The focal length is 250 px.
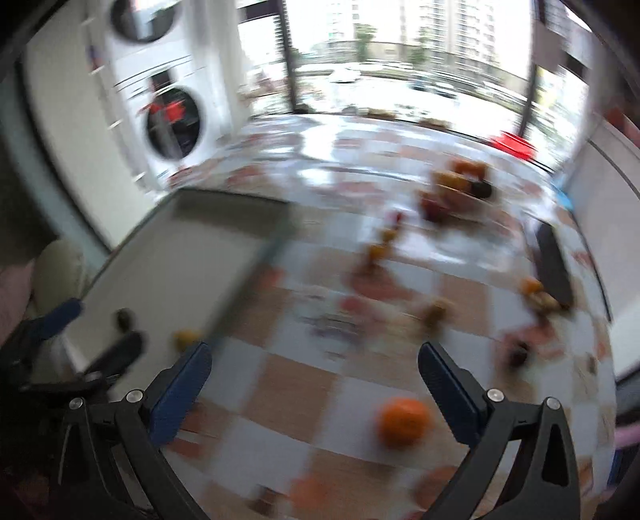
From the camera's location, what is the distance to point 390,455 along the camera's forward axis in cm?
14.0

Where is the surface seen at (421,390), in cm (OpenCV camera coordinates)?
(8.7, 9.4, 16.8)

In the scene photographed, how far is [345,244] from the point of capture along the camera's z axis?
0.885 ft

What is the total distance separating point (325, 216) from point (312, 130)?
0.31 metres

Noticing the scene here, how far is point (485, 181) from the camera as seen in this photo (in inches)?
10.55

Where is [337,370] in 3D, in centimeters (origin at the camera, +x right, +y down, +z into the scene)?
(1.9, 7.8, 18.7)

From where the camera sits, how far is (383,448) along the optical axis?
14.4cm

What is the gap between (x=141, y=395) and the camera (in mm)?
61

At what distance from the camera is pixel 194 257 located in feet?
0.90

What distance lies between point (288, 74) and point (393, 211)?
1.76 metres

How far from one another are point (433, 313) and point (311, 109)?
184.0cm

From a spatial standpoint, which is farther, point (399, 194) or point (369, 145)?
point (369, 145)

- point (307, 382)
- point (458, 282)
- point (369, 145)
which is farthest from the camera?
point (369, 145)

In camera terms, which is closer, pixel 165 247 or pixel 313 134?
pixel 165 247

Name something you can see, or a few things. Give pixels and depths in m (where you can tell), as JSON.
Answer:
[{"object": "dark fruit", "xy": [123, 317], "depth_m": 0.199}, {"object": "yellow fruit", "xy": [185, 338]}, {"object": "checkered table", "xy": [360, 360], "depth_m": 0.191}, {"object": "tray", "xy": [187, 248], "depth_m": 0.286}, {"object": "orange", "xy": [403, 416], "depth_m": 0.133}]

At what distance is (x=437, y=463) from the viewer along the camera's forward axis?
0.420 ft

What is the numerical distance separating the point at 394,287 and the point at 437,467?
171 mm

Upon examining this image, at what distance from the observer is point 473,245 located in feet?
0.83
